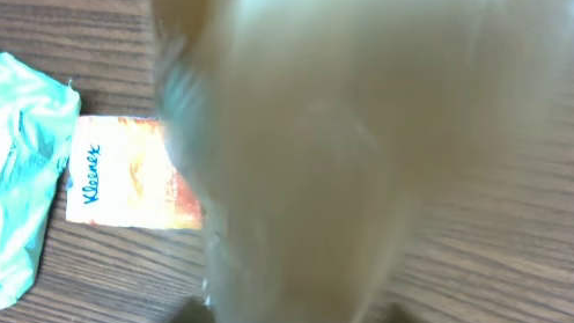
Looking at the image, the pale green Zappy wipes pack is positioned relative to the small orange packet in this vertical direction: up.
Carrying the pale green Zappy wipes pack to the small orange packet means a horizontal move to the right in the frame.
